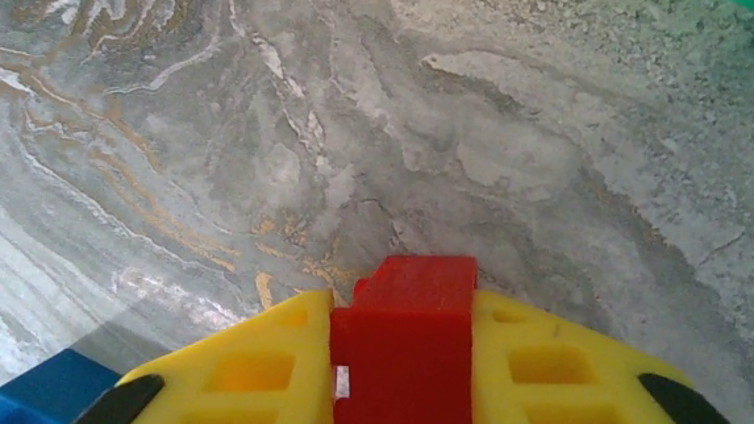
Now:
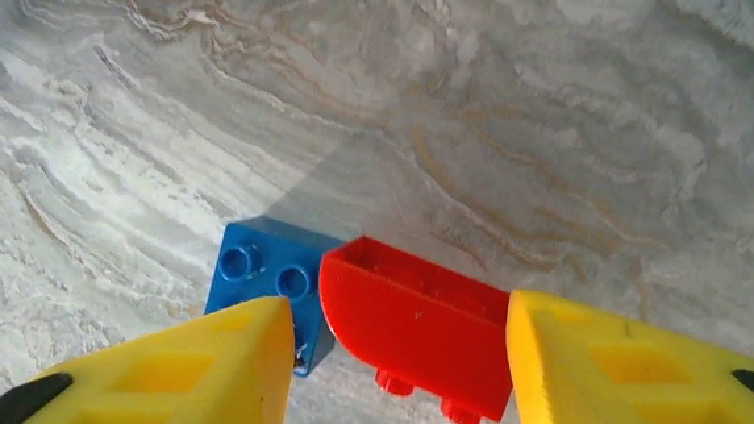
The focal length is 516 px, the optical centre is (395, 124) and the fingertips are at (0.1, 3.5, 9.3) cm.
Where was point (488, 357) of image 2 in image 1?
out of view
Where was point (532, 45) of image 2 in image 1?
[419, 199]
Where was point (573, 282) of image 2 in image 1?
out of view
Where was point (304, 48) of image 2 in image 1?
[138, 147]
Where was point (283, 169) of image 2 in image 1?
[99, 295]
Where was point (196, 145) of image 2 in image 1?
out of view
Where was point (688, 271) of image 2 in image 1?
out of view
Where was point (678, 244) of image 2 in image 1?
out of view
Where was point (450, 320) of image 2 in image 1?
out of view
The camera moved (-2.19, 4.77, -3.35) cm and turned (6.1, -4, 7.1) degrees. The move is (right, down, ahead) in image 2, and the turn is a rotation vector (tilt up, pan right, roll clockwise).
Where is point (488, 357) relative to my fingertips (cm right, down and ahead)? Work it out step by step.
Same point in image 1: out of view, so can't triangulate
Depth ~ 10.4 cm
Right of the camera = (x - centre x) * depth / focal length = (488 - 395) * 10.4 / 516 = 1.9 cm
Down from the camera = (y - centre y) * depth / focal length = (357 - 124) * 10.4 / 516 = 4.7 cm
From the fingertips = (right, down, depth) - fingertips = (1.9, 4.7, 10.4) - (0.1, 3.5, 9.3) = (1.8, 1.2, 1.1) cm
Is that point where the fingertips would close? maybe
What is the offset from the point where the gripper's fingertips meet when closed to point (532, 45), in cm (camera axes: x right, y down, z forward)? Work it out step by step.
Same point in image 1: (419, 199)
Lens distortion: small
With the camera's turn undone = (419, 199) rotated by (-6.1, 4, -7.1) degrees = (469, 251)
Parallax in y = 251 - 45 = 206 px
Pixels from centre = 251 - 124 = 127 px
Depth = (focal length * move down - pixels from centre * move ahead) / parallax = (516 * 4.77 - 127 * (-3.35)) / 206 = (2461.32 - (-425.45)) / 206 = 2886.77 / 206 = 14.0 cm
Right of the camera = (x - centre x) * depth / focal length = (532 - 395) * 14.0 / 516 = 3.7 cm
Down from the camera = (y - centre y) * depth / focal length = (45 - 124) * 14.0 / 516 = -2.1 cm
From the fingertips = (right, down, depth) - fingertips = (3.7, -2.1, 14.0) - (0.1, 3.5, 9.3) = (3.6, -5.6, 4.7) cm
Is that point where the fingertips would close? no
